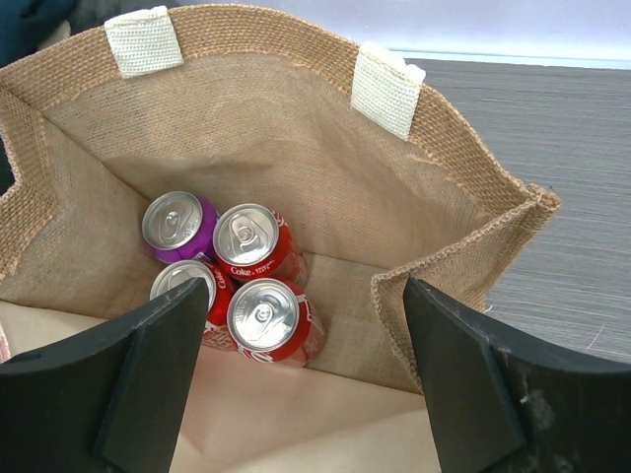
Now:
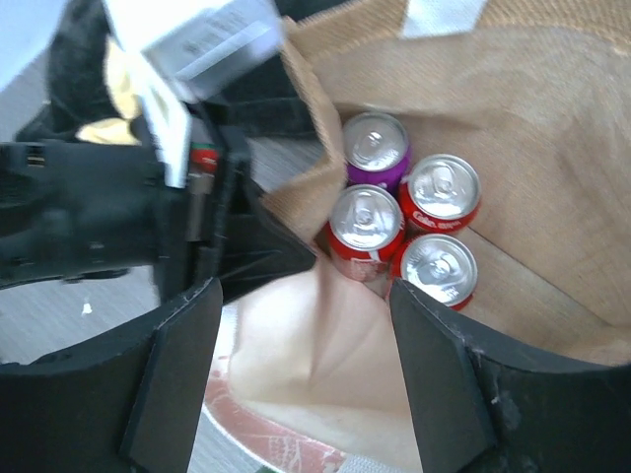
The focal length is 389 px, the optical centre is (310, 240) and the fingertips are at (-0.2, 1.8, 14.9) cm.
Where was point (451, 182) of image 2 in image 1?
[250, 228]
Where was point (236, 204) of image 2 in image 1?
out of view
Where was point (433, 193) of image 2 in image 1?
[239, 245]
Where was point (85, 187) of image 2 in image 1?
out of view
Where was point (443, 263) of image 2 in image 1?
[265, 304]
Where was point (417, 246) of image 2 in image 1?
[236, 300]
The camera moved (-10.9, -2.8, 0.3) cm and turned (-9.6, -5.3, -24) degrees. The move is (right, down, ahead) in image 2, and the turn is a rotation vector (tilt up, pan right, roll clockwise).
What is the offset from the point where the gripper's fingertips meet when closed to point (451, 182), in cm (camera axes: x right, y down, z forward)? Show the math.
Same point in image 1: (250, 228)
Lens distortion: small
With the camera's turn undone = (250, 228) rotated by (9.6, 5.3, 24) degrees = (308, 148)
Shift in x = 308 - 451 = -143 px
Pixels from centre = 308 - 310 = -2 px
Depth = (focal length × move right - pixels from centre × move ahead) / shift = (389 × (-10.9) - (-2) × 0.3) / (-143) = (-4240.1 - (-0.6)) / (-143) = -4239.5 / (-143) = 29.6 cm
Right of the camera = (x - centre x) × depth / focal length = (451 - 310) × 29.6 / 389 = 10.7 cm
Down from the camera = (y - centre y) × depth / focal length = (182 - 240) × 29.6 / 389 = -4.4 cm
Offset = (right, down, depth) - fingertips = (10.7, -4.4, 29.6) - (-0.2, 1.8, 14.9) = (10.9, -6.2, 14.7) cm
Between the fingers? no
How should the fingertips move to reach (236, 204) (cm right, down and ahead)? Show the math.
Same point in image 1: out of view, so can't triangulate
Estimated depth ≈ 17.5 cm
Right of the camera = (x - centre x) × depth / focal length = (236 - 310) × 17.5 / 389 = -3.3 cm
Down from the camera = (y - centre y) × depth / focal length = (204 - 240) × 17.5 / 389 = -1.6 cm
Offset = (right, down, depth) - fingertips = (-3.3, -1.6, 17.5) - (-0.2, 1.8, 14.9) = (-3.1, -3.4, 2.6) cm
Between the fingers? no
